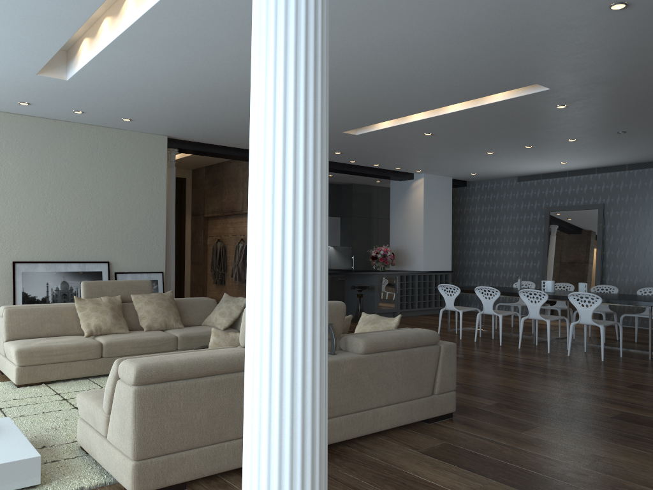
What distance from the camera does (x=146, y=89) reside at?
598 centimetres

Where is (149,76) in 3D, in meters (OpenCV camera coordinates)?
(-1.74, -1.65, 5.55)

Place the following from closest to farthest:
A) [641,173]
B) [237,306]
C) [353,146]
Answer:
[237,306] → [353,146] → [641,173]

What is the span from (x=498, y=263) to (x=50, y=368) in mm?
9702

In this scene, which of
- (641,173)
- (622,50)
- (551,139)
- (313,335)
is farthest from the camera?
(641,173)

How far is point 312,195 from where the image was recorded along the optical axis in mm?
1135

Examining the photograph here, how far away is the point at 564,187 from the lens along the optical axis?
11.4 meters

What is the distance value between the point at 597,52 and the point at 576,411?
9.86ft

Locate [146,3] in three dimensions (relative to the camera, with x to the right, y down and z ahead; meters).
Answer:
(-1.29, -1.73, 4.05)

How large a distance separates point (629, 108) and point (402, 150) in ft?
11.7

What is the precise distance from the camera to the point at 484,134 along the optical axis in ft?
26.5

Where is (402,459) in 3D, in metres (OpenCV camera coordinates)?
(0.47, 1.33, 3.51)

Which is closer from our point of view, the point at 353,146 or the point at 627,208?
the point at 353,146

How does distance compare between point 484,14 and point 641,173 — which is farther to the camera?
point 641,173

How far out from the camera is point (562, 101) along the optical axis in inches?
247

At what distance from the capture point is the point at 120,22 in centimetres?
448

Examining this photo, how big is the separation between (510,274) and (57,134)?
9227mm

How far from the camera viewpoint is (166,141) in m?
8.35

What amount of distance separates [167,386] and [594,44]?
4.16 m

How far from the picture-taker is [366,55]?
4912 mm

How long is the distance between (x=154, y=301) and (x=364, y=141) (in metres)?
4.01

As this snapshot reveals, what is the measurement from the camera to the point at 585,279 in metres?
10.9

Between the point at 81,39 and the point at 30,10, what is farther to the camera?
the point at 81,39
